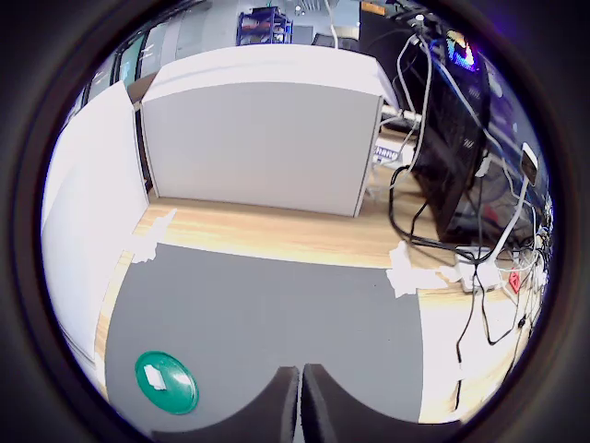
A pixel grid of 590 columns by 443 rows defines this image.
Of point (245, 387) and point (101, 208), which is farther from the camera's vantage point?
point (101, 208)

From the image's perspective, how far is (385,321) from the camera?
10.22 inches

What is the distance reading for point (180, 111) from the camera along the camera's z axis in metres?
0.276

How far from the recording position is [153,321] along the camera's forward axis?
0.236 meters

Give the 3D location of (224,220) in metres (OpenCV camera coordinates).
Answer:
(-0.105, -0.013, 0.367)

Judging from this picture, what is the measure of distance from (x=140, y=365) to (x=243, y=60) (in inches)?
15.46

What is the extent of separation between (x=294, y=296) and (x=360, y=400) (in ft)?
0.491

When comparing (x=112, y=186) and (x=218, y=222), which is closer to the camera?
(x=112, y=186)

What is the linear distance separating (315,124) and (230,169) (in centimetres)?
13.6

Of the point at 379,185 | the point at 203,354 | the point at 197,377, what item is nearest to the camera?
the point at 197,377

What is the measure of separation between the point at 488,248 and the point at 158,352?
0.518 metres

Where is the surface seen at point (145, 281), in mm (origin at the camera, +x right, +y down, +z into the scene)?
(-200, 70, 275)

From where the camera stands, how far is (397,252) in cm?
33.6

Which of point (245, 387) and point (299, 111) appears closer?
point (245, 387)

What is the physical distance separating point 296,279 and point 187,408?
218 mm

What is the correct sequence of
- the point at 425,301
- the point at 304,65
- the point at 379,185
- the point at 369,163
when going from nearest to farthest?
the point at 304,65 < the point at 425,301 < the point at 369,163 < the point at 379,185

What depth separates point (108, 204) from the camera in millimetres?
256

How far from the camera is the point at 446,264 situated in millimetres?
321

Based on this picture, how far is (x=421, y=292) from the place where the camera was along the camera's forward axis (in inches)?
11.33

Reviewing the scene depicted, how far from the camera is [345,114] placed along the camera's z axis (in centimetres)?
26.7

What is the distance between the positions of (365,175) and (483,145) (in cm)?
19.5

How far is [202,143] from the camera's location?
316mm

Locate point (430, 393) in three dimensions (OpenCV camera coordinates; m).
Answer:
(0.150, 0.187, 0.177)
